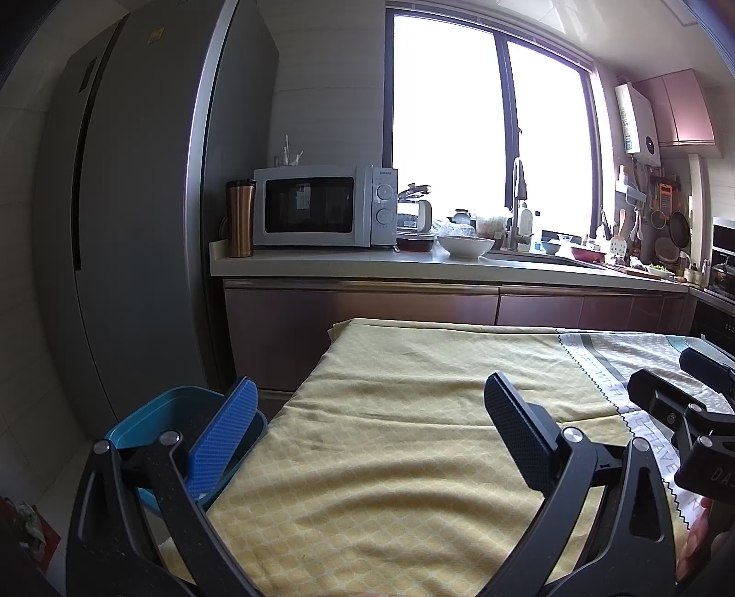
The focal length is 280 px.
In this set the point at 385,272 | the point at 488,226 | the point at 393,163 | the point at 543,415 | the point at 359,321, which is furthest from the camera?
the point at 393,163

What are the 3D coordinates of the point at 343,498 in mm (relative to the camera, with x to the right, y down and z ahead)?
(-18, 138, 159)

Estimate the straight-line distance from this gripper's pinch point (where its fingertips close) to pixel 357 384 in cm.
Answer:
18.1

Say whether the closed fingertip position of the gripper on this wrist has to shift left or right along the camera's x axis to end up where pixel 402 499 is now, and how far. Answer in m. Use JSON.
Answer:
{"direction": "right", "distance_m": 0.022}

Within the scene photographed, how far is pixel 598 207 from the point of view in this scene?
1.28 m

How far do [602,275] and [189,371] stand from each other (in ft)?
4.08

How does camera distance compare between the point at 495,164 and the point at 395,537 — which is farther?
the point at 495,164

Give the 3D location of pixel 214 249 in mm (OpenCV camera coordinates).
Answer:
(-385, -121, 620)

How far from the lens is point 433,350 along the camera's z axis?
1.291 feet

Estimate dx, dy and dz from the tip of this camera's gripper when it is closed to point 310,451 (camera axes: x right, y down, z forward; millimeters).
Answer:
(-49, 90, 74)

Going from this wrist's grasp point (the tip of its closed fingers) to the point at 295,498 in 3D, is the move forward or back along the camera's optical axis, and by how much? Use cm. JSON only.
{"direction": "forward", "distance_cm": 2.5}

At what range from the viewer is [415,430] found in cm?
23.4

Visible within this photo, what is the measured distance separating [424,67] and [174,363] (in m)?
1.63

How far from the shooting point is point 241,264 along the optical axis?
62.9 cm

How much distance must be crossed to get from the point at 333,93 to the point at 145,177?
884 mm

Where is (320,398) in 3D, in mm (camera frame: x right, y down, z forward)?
(-51, 103, 277)

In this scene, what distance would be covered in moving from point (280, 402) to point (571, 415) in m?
0.71

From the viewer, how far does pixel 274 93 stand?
96.9 centimetres

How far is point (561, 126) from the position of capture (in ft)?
3.82

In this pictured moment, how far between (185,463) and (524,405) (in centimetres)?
10.9

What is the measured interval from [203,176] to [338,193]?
380 mm

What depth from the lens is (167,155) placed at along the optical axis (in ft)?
1.52

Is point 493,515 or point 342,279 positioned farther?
point 342,279

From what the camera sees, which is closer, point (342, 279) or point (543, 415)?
point (543, 415)

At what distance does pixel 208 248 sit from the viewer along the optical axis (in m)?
0.62

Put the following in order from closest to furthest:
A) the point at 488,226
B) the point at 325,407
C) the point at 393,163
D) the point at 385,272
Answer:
1. the point at 325,407
2. the point at 385,272
3. the point at 488,226
4. the point at 393,163

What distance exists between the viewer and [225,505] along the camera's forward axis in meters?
0.14
